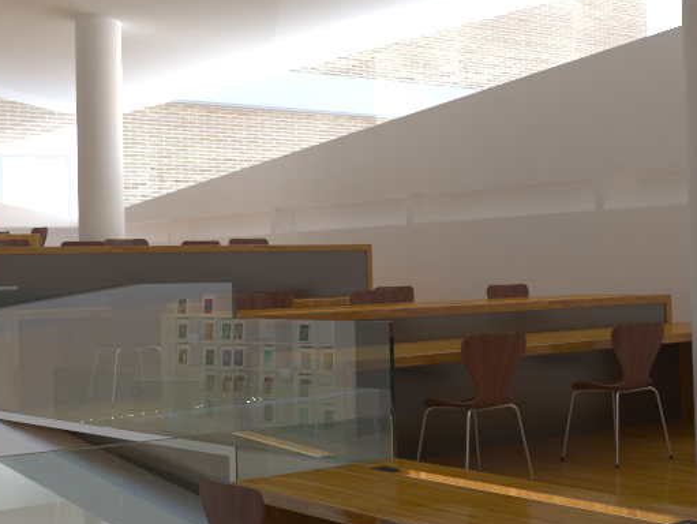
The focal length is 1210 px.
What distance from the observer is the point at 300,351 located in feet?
17.5

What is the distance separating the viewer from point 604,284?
8.75 meters

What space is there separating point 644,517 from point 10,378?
15.8 ft

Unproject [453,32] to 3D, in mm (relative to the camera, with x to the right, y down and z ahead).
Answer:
(895, -1957, 10229)

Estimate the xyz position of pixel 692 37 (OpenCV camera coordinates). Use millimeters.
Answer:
(1671, -1090, 5795)

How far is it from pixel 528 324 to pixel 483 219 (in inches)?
118

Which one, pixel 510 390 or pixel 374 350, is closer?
pixel 374 350

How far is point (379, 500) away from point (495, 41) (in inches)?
255

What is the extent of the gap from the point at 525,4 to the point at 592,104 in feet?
3.92

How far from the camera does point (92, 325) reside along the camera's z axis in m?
6.70

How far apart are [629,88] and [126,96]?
822 cm

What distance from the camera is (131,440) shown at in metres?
6.39

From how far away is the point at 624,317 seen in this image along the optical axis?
736 centimetres

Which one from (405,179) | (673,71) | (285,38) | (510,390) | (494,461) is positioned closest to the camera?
(494,461)

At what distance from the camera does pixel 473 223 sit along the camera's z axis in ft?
32.4

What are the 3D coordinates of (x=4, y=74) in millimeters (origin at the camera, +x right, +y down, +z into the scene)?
(-4091, -2237, 14537)

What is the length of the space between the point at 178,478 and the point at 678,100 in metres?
5.13

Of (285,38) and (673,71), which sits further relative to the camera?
(285,38)

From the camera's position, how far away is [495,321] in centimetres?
672

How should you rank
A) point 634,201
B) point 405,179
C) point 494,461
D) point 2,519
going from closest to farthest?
point 2,519 < point 494,461 < point 634,201 < point 405,179

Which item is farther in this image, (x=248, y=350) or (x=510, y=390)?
(x=510, y=390)

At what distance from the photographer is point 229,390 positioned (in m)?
5.73

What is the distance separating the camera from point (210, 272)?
8.90 m
